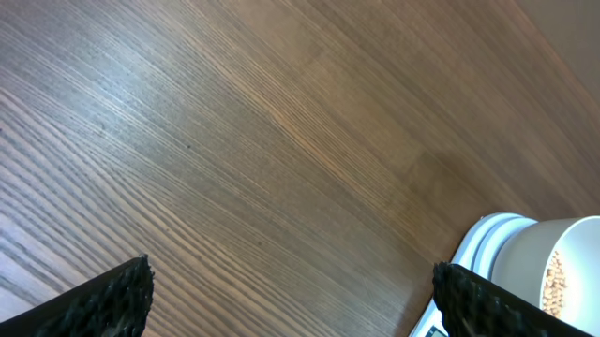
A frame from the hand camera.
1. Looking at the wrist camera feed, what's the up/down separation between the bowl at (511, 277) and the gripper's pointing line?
Down 151 mm.
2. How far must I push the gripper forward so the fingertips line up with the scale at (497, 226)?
212 mm.
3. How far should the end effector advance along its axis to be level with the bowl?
147 mm.
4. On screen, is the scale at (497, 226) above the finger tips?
Yes.
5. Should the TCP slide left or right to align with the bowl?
Right.
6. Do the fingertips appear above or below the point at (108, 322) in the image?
Above.
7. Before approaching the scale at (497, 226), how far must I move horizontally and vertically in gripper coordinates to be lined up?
Right 226 mm, then down 138 mm.
